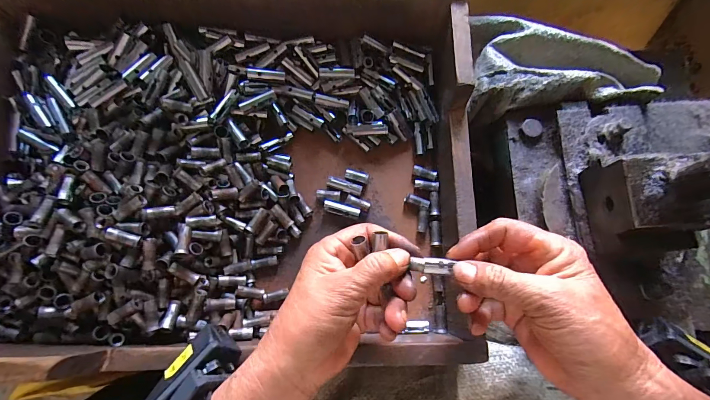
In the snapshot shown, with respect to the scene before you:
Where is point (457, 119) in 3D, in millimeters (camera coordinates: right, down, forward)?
(96, -75, 315)

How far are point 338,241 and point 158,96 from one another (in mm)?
227

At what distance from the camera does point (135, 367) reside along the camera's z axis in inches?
10.49

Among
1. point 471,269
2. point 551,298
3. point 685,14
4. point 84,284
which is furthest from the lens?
point 685,14

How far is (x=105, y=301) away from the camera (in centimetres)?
27.9

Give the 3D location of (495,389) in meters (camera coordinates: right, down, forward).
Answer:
(0.125, 0.169, 0.302)

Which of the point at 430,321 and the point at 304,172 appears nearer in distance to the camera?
the point at 430,321

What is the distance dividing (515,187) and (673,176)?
0.380 feet

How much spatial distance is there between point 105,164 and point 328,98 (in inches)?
8.36

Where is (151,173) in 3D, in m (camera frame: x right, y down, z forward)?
(-0.179, -0.023, 0.297)

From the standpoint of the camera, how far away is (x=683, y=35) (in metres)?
0.492

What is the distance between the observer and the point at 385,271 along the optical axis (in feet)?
0.723

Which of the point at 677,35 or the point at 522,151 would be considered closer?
the point at 522,151

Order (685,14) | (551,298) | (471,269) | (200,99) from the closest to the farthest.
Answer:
(551,298) → (471,269) → (200,99) → (685,14)

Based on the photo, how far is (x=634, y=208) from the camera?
0.235 m

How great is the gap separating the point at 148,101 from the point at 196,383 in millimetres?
248

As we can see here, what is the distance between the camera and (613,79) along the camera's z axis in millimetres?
320

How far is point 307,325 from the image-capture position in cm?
20.7

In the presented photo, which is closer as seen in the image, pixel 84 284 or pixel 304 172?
pixel 84 284

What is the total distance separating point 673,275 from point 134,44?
0.518m

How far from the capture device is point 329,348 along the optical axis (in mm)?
217

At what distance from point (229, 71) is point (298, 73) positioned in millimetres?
66

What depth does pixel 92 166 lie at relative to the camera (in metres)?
0.294
